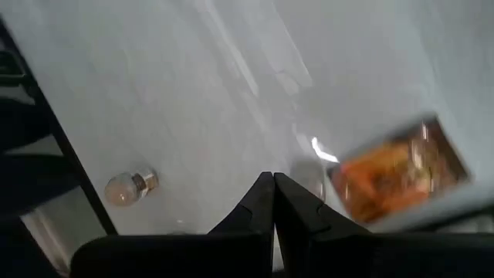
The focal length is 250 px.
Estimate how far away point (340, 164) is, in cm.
28.6
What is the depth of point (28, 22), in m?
0.36
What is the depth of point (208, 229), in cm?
34.1
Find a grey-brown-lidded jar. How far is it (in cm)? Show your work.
Location: (127, 185)
Endpoints: (127, 172), (135, 201)
Size in pixels = √((135 − 127)² + (201 − 172)²) = 30 px
Physical size ≈ 3.8 cm
Distance from the camera = focal length × physical size ÷ size in pixels = 250 × 3.8 ÷ 30 = 31.7 cm
